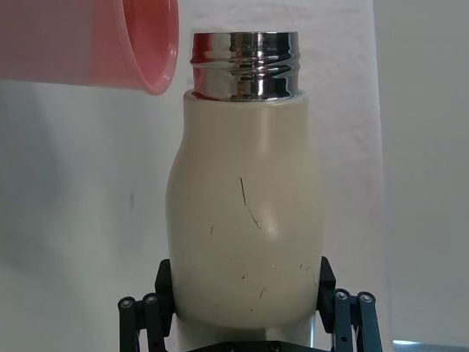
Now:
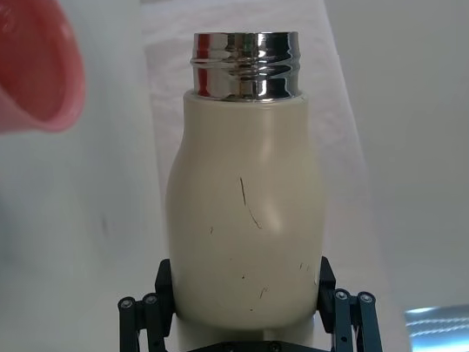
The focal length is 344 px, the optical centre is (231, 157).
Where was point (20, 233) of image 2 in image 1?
[66, 187]
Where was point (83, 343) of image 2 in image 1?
[97, 307]
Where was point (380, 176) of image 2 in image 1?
[390, 203]
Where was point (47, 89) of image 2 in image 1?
[143, 49]
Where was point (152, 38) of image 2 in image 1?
[197, 22]
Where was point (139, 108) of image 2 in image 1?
[177, 88]
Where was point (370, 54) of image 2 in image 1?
[405, 81]
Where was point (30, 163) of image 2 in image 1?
[84, 119]
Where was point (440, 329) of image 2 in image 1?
out of view
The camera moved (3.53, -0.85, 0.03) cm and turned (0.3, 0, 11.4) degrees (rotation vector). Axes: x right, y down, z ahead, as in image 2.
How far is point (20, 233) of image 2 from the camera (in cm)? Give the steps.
In image 1: (66, 187)
Lens distortion: small
Corrected for the turn = (66, 187) rotated by (-0.3, 0, -11.4) degrees = (75, 221)
Disparity in x = 75 - 20 = 55 px
Pixels from centre = 75 - 231 = -156 px
Depth = (focal length * move right - pixels from centre * move ahead) / disparity = (344 * 3.53 - (-156) * 0.03) / 55 = (1214.32 - (-4.68)) / 55 = 1219 / 55 = 22.2 cm
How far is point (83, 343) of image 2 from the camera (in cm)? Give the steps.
In image 1: (97, 307)
Lens distortion: small
Corrected for the turn = (97, 307) rotated by (-0.3, 0, -11.4) degrees = (129, 333)
Disparity in x = 129 - 83 = 46 px
Pixels from centre = 129 - 231 = -102 px
Depth = (focal length * move right - pixels from centre * move ahead) / disparity = (344 * 3.53 - (-102) * 0.03) / 46 = (1214.32 - (-3.06)) / 46 = 1217.38 / 46 = 26.5 cm
